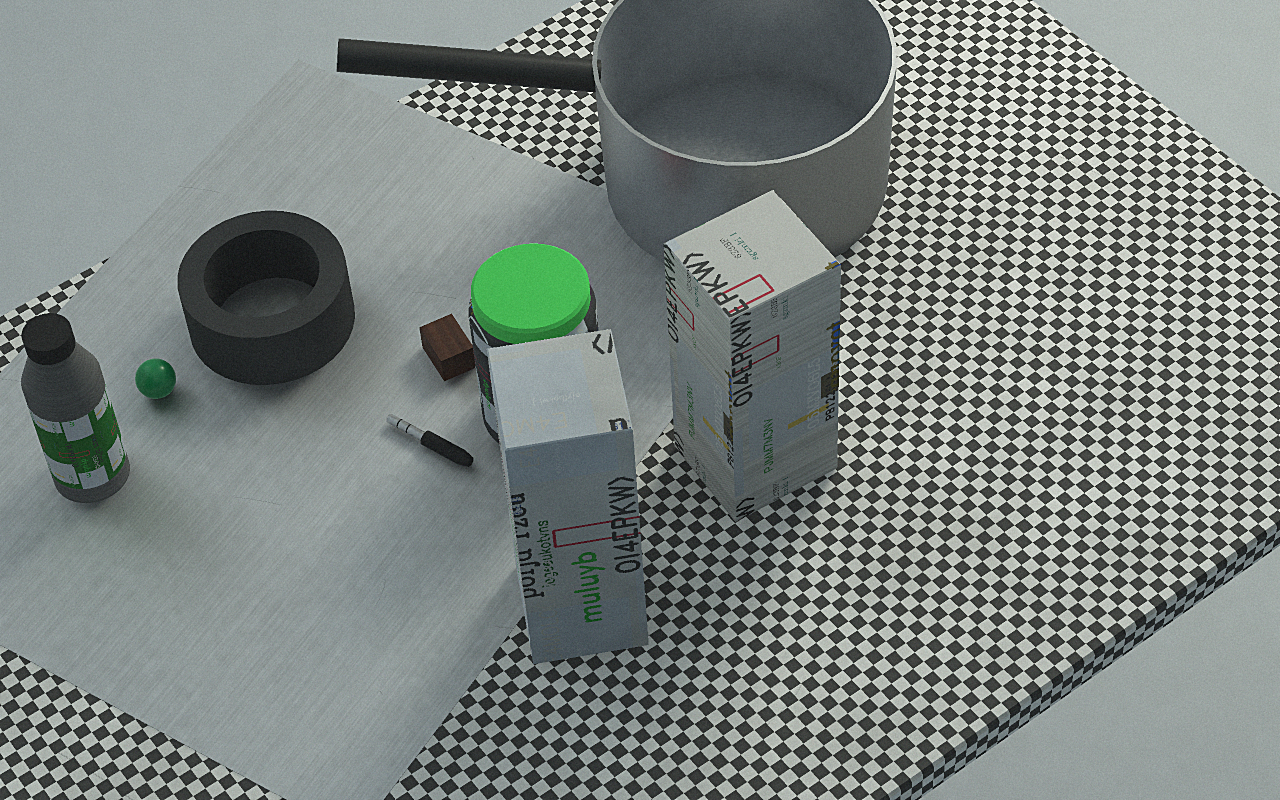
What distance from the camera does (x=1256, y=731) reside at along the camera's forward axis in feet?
7.867

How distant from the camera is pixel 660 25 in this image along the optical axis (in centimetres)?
192.2

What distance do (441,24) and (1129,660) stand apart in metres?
1.047

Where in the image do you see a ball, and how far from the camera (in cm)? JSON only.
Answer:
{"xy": [155, 378], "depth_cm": 180.6}

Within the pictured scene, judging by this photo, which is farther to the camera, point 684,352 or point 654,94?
point 654,94

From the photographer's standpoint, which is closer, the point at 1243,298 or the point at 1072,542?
the point at 1072,542

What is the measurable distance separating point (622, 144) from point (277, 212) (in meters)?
0.236

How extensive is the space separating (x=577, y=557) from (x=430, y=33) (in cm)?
146.9

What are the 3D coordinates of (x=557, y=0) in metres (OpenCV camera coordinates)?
(-0.088, -0.428, 3.004)

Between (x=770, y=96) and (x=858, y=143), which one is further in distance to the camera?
(x=770, y=96)

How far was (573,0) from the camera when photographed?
3.003m

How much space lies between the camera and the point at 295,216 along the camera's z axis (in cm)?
185.6

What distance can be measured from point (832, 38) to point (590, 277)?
0.788 feet

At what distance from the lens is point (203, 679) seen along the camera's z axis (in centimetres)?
168.6

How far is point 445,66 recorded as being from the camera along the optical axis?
182.4 centimetres

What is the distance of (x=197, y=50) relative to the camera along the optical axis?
117.32 inches

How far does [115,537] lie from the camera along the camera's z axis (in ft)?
5.761

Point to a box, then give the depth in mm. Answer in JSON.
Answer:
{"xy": [754, 353], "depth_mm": 1627}

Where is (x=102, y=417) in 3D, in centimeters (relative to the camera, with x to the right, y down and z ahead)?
(-33.1, 1.1, 172.7)
